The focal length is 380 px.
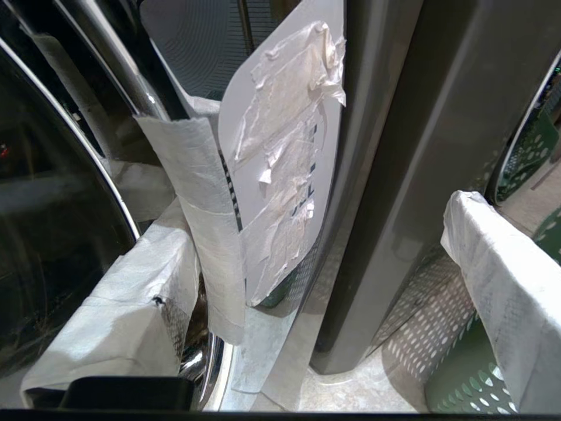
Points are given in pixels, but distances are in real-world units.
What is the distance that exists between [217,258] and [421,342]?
0.625m

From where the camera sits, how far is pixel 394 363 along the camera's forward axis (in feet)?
2.118

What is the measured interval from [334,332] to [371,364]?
23.2cm

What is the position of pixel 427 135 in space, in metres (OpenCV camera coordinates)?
(0.091, -0.046, 0.232)

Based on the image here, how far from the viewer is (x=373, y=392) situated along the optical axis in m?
0.628

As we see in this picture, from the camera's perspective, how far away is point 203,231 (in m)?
0.097

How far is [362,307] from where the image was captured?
0.423m

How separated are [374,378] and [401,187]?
48.9 centimetres

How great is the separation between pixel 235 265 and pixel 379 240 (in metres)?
0.224

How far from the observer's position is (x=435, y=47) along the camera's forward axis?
0.190m

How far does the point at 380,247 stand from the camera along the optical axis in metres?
0.322

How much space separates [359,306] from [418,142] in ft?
0.775

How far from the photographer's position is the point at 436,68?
19.8 cm

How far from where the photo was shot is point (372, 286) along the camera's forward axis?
38.6 centimetres

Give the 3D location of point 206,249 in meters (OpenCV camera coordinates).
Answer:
(-0.020, 0.011, 0.104)

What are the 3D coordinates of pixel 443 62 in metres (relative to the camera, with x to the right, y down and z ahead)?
(0.085, -0.077, 0.196)

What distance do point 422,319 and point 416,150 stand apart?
19.04 inches

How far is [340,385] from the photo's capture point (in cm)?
63.7
